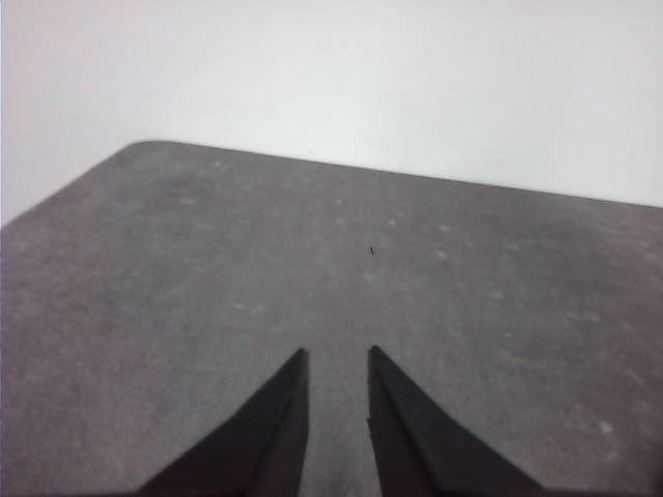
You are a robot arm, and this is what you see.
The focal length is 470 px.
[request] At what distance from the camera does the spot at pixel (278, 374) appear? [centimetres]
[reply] ~10.6 cm
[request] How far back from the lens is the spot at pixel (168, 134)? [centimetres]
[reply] ~70.0 cm
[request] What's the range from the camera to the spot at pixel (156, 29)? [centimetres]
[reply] ~63.5 cm
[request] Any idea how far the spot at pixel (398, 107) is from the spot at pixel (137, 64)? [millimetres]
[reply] ~369 mm
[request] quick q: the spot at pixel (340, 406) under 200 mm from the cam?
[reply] no
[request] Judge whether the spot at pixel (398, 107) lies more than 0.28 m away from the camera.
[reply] yes
